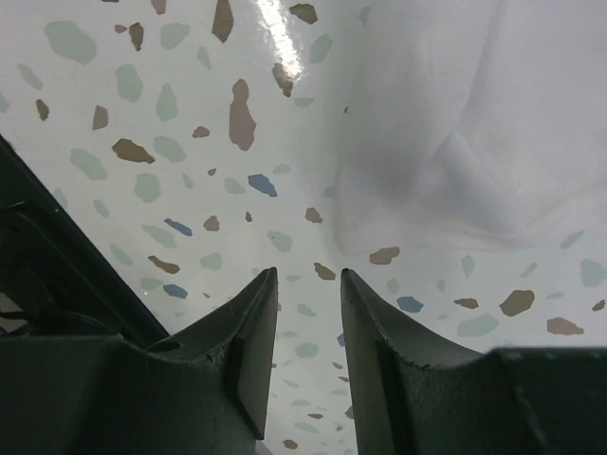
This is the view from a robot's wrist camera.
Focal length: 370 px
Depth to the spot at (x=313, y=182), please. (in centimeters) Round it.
18cm
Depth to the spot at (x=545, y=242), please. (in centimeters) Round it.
18cm
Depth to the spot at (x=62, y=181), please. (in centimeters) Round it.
20cm
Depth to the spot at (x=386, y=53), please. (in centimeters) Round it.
14cm
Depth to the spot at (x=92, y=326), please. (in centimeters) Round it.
24cm
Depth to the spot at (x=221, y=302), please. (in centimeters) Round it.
24cm
